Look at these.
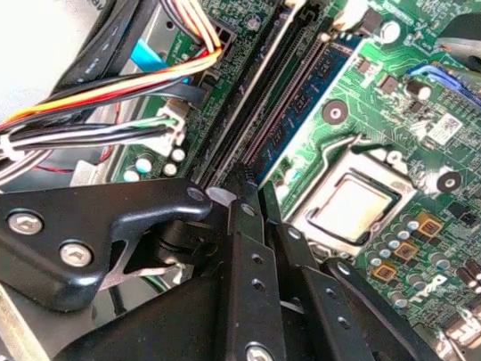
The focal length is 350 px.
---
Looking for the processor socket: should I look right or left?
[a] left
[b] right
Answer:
b
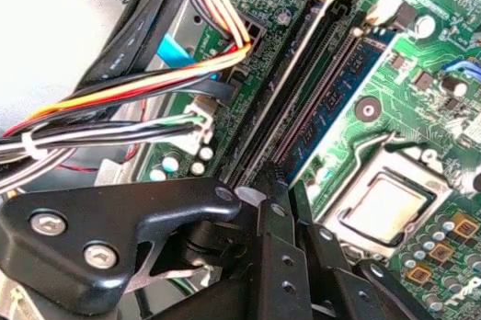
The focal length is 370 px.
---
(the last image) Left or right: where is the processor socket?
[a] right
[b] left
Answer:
a
